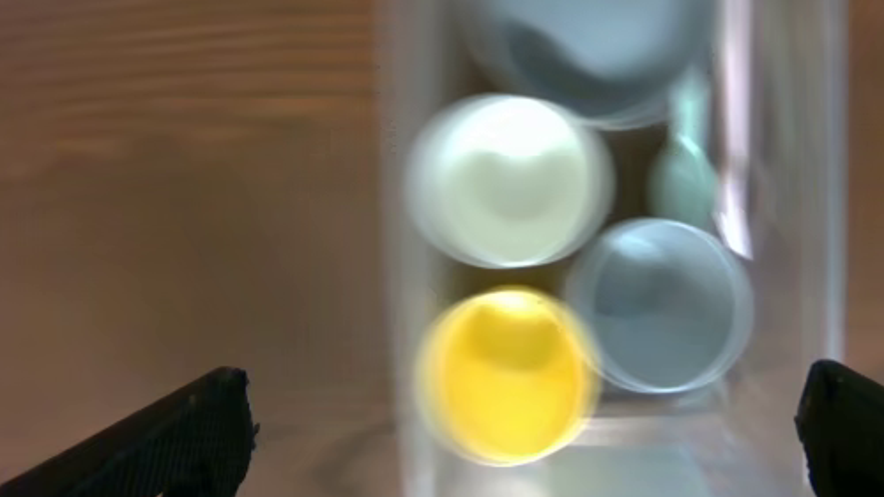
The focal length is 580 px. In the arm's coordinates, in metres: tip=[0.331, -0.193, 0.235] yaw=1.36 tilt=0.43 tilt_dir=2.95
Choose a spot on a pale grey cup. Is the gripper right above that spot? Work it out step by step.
Pale grey cup: pixel (660, 294)
Spot straight below the gripper: (514, 259)
Gap right in the picture ≈ 0.067 m
Gap up in the picture ≈ -0.016 m
Picture right, in the arm's axes = (cos(yaw), sin(yaw)) = (cos(1.36), sin(1.36)) = (0.209, 0.978)
Picture up, in the arm's axes = (-sin(yaw), cos(yaw)) = (-0.978, 0.209)
Move = gap right × picture right + gap up × picture up = 0.067 × (0.209, 0.978) + (-0.016) × (-0.978, 0.209) = (0.030, 0.062) m
New position = tip + move = (0.331, -0.193) + (0.030, 0.062) = (0.361, -0.131) m
Length of the move = √(0.030² + 0.062²) = 0.069 m
Lined up (within 0.02 m)? 0.069 ≥ 0.02, so no
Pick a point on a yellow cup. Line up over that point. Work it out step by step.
Yellow cup: pixel (506, 382)
Spot straight below the gripper: (514, 259)
Gap right in the picture ≈ -0.003 m
Gap up in the picture ≈ -0.056 m
Picture right, in the arm's axes = (cos(yaw), sin(yaw)) = (cos(1.36), sin(1.36)) = (0.209, 0.978)
Picture up, in the arm's axes = (-sin(yaw), cos(yaw)) = (-0.978, 0.209)
Move = gap right × picture right + gap up × picture up = -0.003 × (0.209, 0.978) + (-0.056) × (-0.978, 0.209) = (0.054, -0.015) m
New position = tip + move = (0.331, -0.193) + (0.054, -0.015) = (0.385, -0.208) m
Length of the move = √(0.054² + (-0.015)²) = 0.056 m
Already lined up (within 0.02 m)? 0.056 ≥ 0.02, so no
